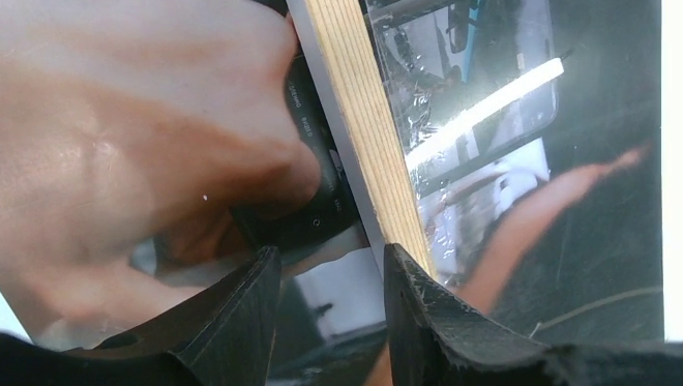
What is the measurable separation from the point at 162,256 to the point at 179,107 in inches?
1.96

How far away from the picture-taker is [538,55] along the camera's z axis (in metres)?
0.170

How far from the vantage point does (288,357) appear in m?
0.177

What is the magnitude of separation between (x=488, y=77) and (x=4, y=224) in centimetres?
16.7

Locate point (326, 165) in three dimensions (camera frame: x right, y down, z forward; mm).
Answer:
(-5, -10, 158)

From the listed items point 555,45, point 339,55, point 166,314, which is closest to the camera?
point 166,314

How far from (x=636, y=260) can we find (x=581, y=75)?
10.9 cm

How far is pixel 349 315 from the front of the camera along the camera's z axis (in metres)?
0.180

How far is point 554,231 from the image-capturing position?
0.200m

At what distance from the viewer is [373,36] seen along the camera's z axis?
149mm

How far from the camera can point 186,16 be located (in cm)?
13.0

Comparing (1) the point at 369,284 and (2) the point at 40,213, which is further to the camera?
(1) the point at 369,284

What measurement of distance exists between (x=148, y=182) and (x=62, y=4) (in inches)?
2.14

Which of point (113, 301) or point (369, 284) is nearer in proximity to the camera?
point (113, 301)

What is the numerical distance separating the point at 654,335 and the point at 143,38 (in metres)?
0.292

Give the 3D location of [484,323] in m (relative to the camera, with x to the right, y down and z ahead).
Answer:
(0.027, 0.024, 0.083)

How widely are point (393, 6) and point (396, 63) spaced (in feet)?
0.062

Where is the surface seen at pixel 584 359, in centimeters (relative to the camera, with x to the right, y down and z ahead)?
(1.8, 1.2, 3.2)

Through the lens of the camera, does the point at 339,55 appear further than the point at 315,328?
No

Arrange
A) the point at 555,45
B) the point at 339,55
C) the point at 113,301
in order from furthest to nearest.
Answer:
the point at 555,45 > the point at 113,301 > the point at 339,55

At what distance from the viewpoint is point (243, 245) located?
0.517 ft

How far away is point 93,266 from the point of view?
143mm

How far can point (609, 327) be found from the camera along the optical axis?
0.762 ft
